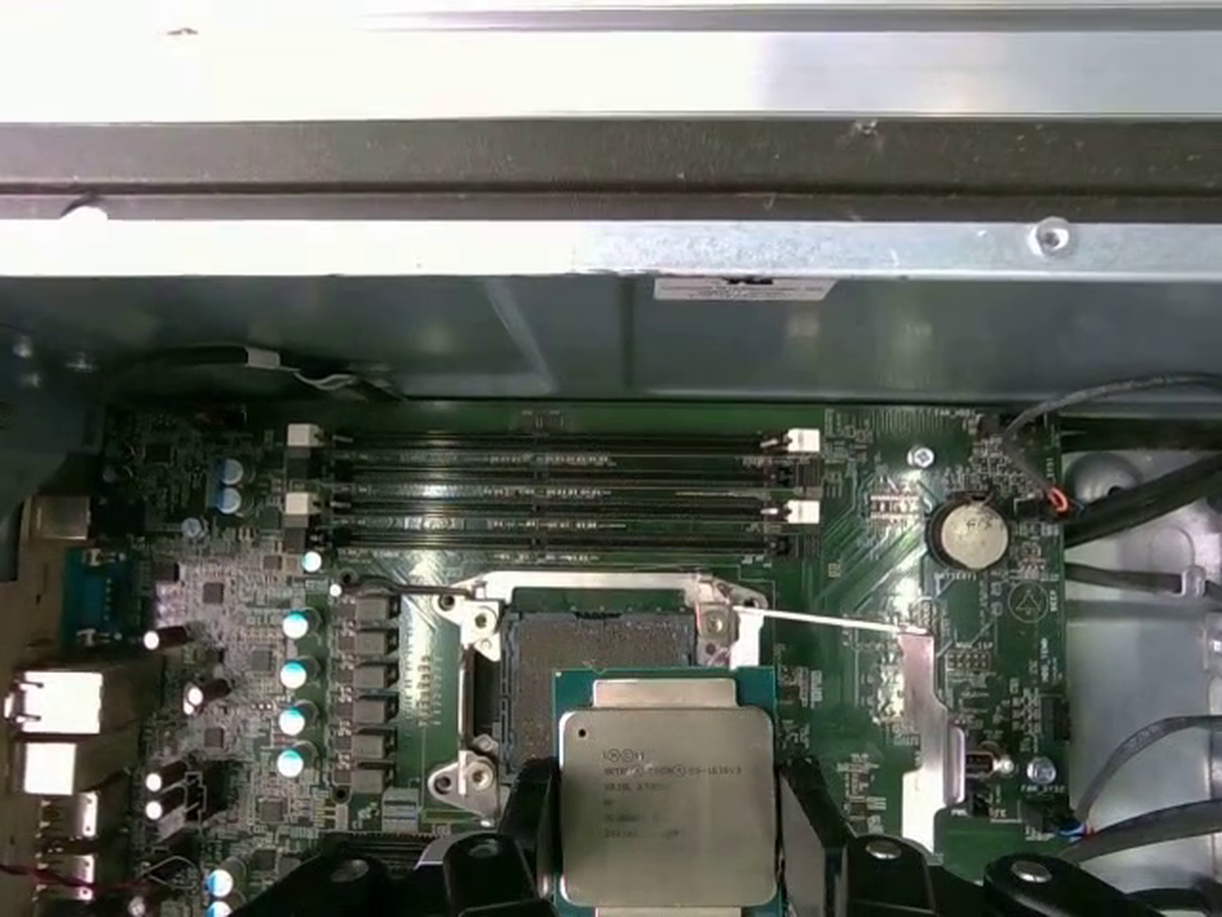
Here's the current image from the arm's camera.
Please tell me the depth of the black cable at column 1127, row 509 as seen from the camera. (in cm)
23.7
